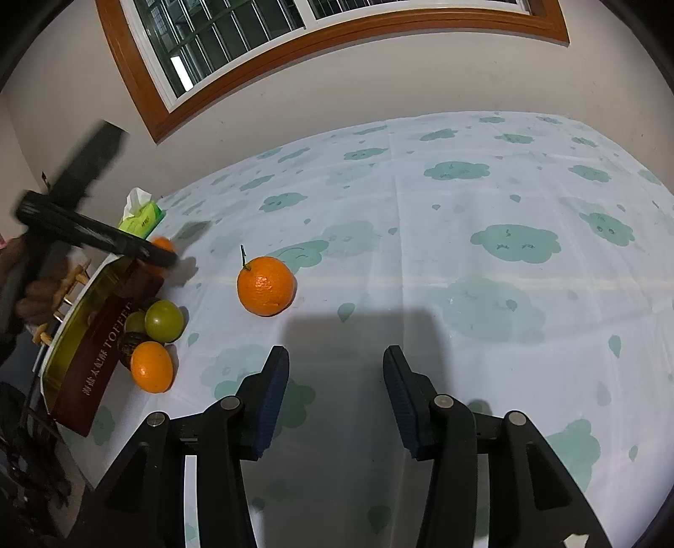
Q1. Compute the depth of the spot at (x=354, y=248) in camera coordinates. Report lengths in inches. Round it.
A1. 8 inches.

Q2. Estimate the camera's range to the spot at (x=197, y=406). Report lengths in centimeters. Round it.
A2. 14 centimeters.

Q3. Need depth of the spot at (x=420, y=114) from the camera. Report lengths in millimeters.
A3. 581 millimeters.

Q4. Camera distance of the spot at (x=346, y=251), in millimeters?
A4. 197 millimeters.

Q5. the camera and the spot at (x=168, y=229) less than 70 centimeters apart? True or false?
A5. True.

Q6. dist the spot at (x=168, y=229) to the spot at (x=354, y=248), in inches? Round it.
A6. 16 inches.

